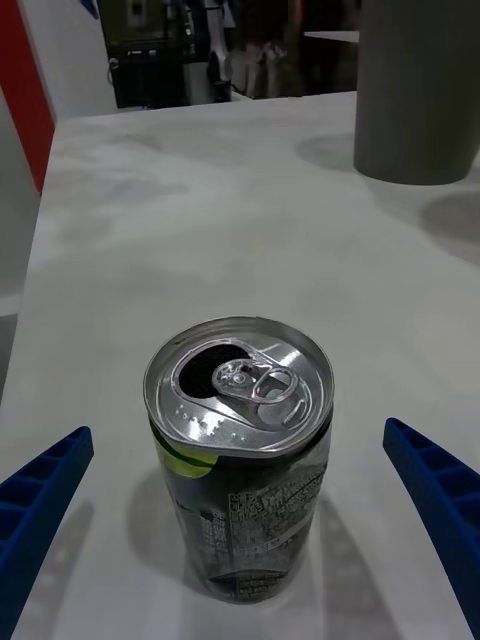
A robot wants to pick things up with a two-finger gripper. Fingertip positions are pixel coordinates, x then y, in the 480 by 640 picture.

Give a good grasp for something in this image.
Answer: [[128, 441], [357, 437]]

